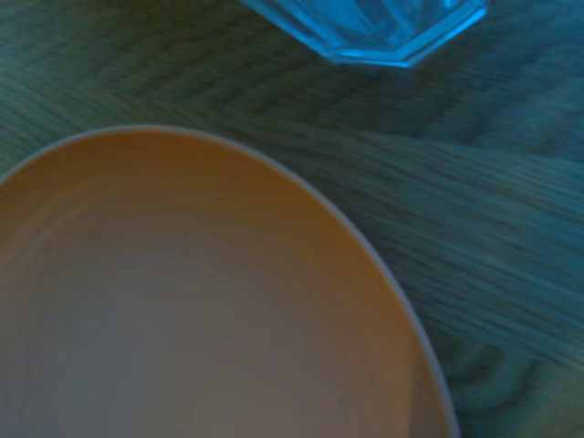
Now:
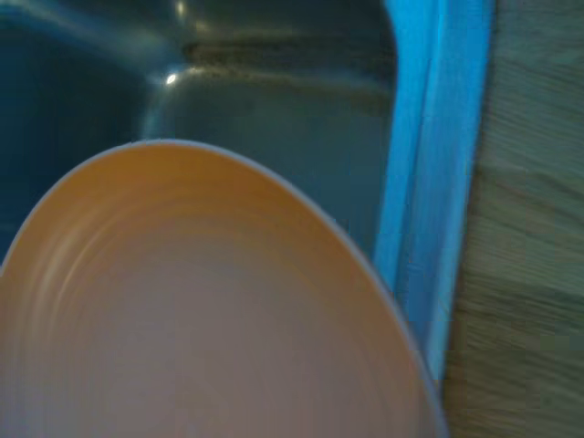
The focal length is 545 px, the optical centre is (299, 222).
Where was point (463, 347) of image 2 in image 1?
out of view
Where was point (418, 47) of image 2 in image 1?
out of view
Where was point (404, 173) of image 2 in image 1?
out of view
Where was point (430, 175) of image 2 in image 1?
out of view
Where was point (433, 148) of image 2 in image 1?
out of view
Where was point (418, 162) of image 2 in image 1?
out of view
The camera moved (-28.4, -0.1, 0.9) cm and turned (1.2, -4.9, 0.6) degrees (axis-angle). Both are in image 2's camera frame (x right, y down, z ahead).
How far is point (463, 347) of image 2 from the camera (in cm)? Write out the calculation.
Same point in image 1: out of view, so can't triangulate
Depth by eye ≈ 26.4 cm
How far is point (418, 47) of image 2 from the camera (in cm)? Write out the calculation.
Same point in image 1: out of view, so can't triangulate
Depth by eye ≈ 27.4 cm
